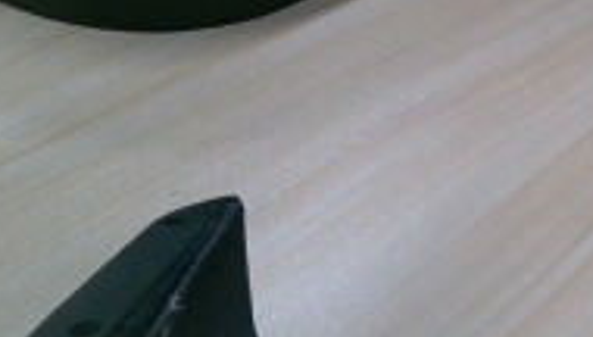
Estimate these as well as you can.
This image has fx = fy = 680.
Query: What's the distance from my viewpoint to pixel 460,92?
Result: roughly 20 cm
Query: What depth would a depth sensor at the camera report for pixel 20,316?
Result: roughly 16 cm
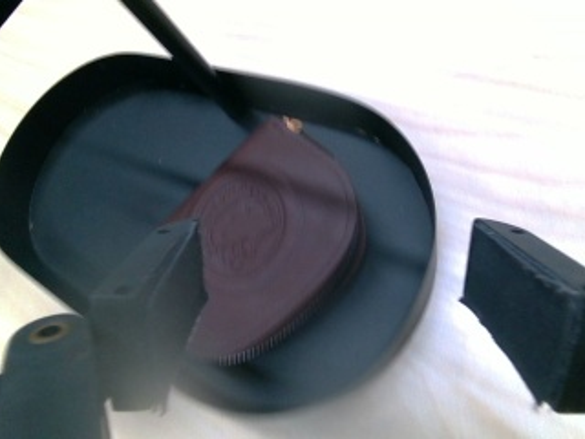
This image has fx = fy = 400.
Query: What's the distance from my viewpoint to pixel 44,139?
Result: roughly 30 cm
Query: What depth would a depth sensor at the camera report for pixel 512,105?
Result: roughly 19 cm
